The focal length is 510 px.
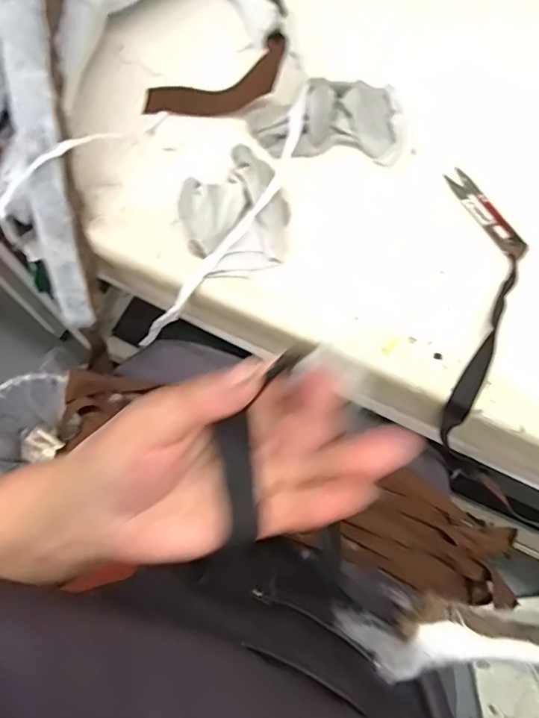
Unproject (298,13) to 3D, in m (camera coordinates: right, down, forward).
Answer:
(0.029, -0.354, 0.517)

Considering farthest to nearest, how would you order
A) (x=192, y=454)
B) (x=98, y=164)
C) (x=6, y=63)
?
(x=98, y=164) → (x=6, y=63) → (x=192, y=454)

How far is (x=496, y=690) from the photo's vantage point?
0.95 metres

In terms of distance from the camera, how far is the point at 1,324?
1.71m

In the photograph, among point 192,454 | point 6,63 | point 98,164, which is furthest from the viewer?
point 98,164

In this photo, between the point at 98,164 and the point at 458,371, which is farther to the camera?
the point at 98,164

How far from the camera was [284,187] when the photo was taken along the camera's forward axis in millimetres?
422

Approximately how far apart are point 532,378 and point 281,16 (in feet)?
1.23

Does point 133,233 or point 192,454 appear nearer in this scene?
point 192,454

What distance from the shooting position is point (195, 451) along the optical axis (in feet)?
0.73

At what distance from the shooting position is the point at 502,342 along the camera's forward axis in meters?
0.39

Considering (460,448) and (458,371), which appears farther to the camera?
(460,448)

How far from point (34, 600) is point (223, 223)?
29.4 cm

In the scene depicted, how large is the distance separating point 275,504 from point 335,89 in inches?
15.53

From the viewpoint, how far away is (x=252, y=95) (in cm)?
46.0

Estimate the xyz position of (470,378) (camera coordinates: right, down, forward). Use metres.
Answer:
(0.150, 0.015, 0.377)

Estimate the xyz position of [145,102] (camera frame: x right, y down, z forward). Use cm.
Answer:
(-11.6, -24.1, 47.5)

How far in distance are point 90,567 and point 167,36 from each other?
0.50 meters

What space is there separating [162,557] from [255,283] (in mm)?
244

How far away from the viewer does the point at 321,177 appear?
43.6 centimetres

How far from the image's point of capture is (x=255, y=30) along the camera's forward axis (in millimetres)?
467

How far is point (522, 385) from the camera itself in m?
0.38

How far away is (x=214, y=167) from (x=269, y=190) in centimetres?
6.1
